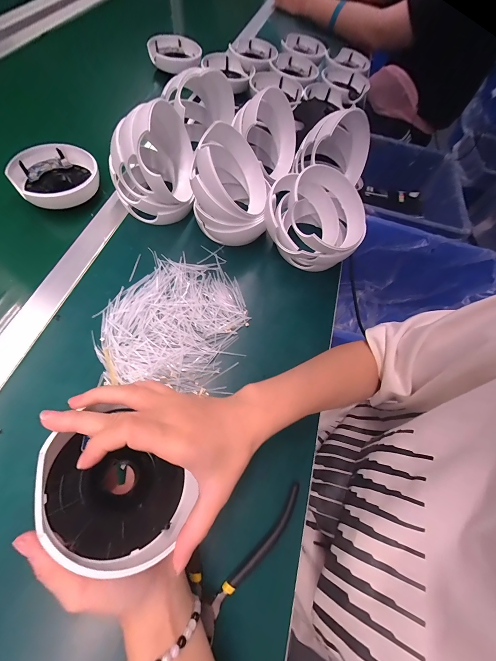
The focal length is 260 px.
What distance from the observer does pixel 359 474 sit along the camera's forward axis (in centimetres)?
25.1

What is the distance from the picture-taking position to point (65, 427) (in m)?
0.173

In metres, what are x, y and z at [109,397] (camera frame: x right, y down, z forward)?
(-0.102, 0.049, 0.193)

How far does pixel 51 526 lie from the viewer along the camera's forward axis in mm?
169

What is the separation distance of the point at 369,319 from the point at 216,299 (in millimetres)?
707

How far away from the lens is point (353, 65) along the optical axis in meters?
0.771

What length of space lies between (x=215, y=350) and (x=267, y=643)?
0.871 feet

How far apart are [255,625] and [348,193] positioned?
49.4 centimetres

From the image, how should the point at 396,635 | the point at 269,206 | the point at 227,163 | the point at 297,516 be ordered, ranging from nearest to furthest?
the point at 396,635, the point at 297,516, the point at 269,206, the point at 227,163

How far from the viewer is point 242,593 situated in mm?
228

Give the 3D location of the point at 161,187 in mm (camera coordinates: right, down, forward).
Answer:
(-114, -190, 347)

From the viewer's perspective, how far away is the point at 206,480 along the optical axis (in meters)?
0.184

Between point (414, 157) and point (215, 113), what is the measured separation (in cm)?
105.8

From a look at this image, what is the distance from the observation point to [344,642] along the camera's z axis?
18.2 centimetres

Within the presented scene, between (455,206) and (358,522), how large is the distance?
128.2cm

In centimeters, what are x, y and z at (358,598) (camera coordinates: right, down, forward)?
(7.8, 19.1, 18.7)

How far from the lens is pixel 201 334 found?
334 mm

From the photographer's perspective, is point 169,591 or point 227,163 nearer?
point 169,591

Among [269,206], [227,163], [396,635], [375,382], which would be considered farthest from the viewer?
[227,163]

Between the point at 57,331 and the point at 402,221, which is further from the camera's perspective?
the point at 402,221

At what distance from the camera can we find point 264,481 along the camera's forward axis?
282mm

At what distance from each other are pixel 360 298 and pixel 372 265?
0.113 m

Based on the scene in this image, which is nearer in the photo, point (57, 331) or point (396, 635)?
point (396, 635)
